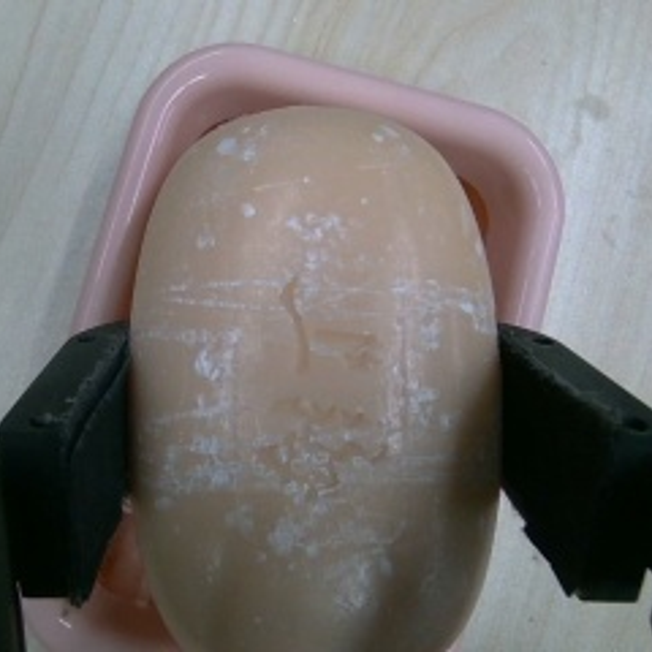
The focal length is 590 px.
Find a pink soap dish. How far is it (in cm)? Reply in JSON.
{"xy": [232, 80], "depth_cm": 11.6}
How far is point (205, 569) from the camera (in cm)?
7.5
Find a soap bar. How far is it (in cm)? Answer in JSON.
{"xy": [316, 357], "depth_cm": 7.5}
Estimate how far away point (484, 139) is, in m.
0.11
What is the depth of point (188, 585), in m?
0.08
